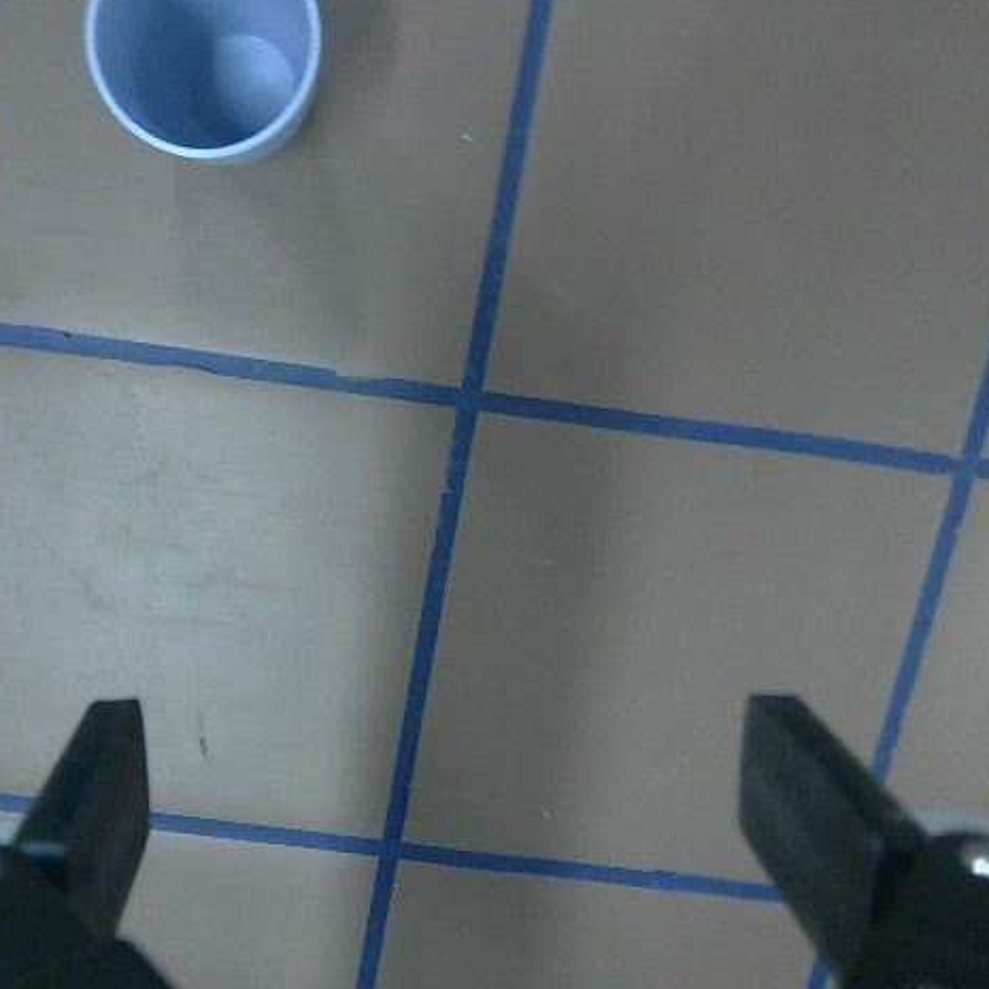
**Question:** quick check: the cup left or right of the tool tip
**Answer:** left

**Question:** If we only count the gripper's forward direction, how far is the cup from the fingertips, in centimetres? No need to be exact.
**Answer:** roughly 31cm

